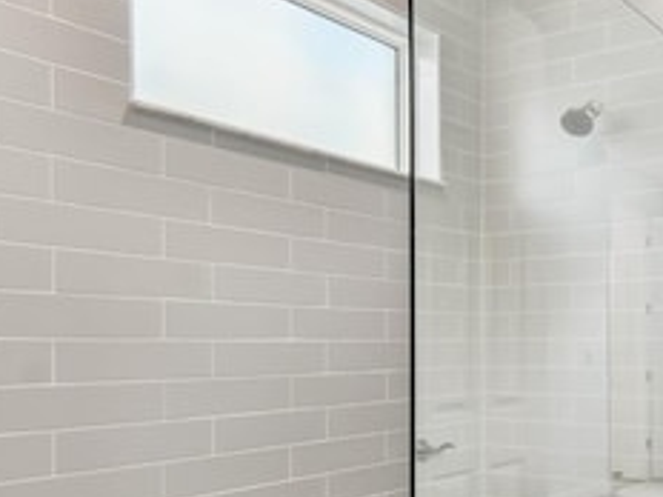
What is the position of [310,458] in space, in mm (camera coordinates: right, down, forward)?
(-45, 568, 2332)

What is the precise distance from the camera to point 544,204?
1488 millimetres

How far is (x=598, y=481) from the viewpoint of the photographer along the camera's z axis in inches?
62.4

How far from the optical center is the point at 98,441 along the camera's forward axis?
192cm

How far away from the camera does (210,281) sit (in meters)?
2.15

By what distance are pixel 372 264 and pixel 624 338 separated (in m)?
0.99

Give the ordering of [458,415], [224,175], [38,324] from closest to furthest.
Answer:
[458,415]
[38,324]
[224,175]

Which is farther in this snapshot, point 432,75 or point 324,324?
point 324,324

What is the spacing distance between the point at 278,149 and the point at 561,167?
977 mm

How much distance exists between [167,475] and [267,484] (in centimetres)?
30

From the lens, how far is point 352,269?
8.18 ft

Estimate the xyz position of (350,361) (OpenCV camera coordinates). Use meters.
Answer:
(0.07, 0.32, 2.47)

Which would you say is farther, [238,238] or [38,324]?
[238,238]

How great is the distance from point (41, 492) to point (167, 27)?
43.5 inches

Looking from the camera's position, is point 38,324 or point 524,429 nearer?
point 524,429

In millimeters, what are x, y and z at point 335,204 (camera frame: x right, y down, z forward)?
(30, -118, 2464)

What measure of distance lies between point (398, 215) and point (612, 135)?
3.41 ft

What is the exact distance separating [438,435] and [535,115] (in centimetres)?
59

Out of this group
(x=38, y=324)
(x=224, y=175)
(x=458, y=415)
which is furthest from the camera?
(x=224, y=175)

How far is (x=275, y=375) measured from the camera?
2.27 m

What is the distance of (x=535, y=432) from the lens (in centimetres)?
144

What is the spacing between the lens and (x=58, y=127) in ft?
6.35

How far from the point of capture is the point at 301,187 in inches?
93.9
